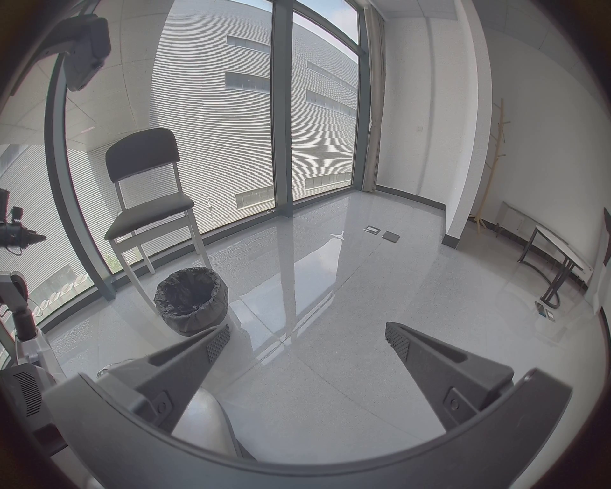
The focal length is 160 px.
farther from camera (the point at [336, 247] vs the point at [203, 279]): The point at [336, 247]
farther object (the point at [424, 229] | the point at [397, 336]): The point at [424, 229]
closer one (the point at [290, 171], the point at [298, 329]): The point at [298, 329]
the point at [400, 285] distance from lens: 803 mm
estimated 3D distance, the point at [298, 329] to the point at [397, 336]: 608 mm
